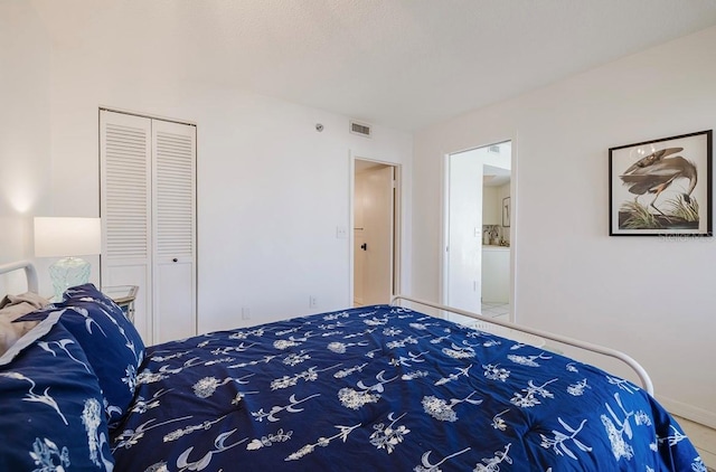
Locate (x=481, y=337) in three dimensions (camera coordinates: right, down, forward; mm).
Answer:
(657, 538, 1708)

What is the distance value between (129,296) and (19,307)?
1078mm

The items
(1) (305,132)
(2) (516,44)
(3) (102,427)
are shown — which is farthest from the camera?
(1) (305,132)

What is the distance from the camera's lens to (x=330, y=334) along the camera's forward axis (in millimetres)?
1729

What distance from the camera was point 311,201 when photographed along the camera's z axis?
3494mm

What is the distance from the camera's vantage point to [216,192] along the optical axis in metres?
2.94

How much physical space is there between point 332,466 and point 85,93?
3049mm

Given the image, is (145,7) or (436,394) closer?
(436,394)

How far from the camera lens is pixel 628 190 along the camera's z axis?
2.41 metres

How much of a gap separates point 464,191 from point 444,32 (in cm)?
230

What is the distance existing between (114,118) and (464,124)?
3331 millimetres

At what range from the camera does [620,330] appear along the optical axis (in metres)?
2.45

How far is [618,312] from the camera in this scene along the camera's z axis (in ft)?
8.10

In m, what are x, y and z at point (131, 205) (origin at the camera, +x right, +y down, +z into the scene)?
(-1.83, -0.25, 2.60)

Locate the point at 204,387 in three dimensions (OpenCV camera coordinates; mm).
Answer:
(-545, 537, 1139)

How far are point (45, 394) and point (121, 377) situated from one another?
1.48ft

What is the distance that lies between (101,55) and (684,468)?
3.93 meters

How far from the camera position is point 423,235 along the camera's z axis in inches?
164

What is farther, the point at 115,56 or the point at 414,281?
the point at 414,281

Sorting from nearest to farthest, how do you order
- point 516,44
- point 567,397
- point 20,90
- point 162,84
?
point 567,397, point 20,90, point 516,44, point 162,84

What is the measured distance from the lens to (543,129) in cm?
292

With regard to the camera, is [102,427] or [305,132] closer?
[102,427]

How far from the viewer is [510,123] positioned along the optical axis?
125 inches
